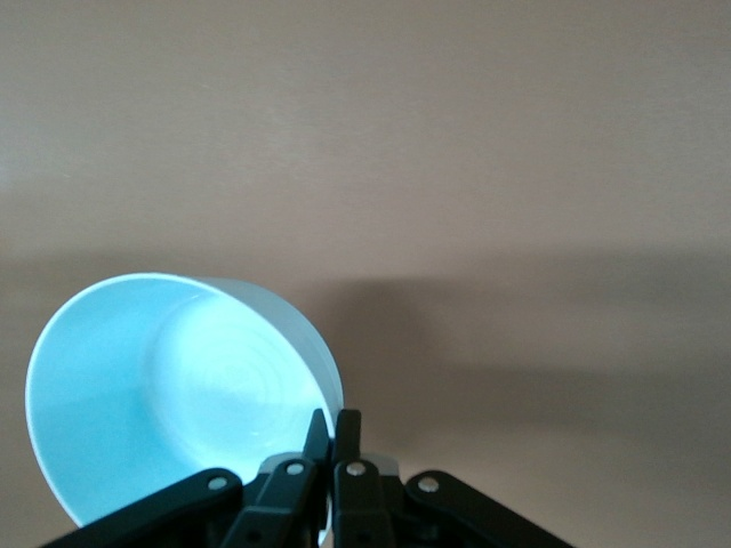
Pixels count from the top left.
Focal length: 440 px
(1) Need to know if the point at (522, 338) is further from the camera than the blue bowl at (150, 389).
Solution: Yes.
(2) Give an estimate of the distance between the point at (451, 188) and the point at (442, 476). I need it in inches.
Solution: About 6.8 inches.
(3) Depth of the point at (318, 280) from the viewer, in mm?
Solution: Depth: 274 millimetres.
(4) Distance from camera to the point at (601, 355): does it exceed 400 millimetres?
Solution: No.
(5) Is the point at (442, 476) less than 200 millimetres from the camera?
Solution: Yes.
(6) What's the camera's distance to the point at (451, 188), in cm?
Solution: Approximately 24.9 centimetres.
